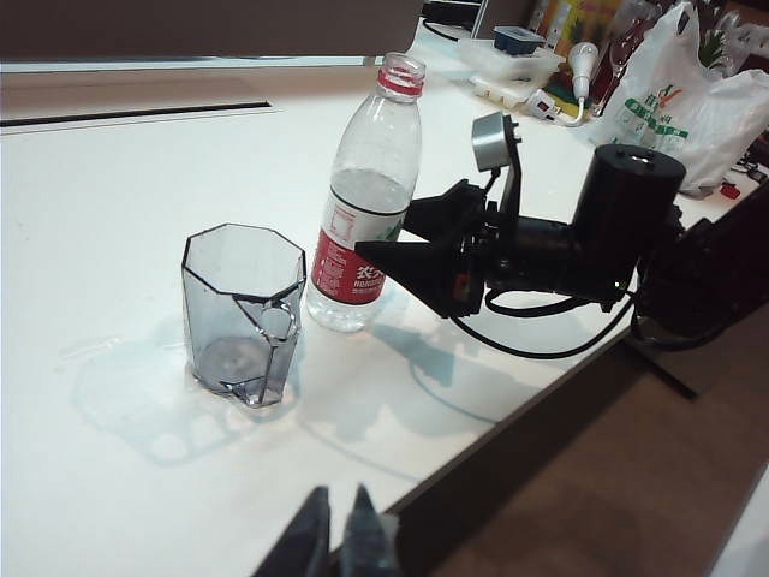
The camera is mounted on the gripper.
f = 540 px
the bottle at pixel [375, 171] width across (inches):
2.4
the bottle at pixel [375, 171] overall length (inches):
8.9
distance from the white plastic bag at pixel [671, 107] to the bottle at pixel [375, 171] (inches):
32.0
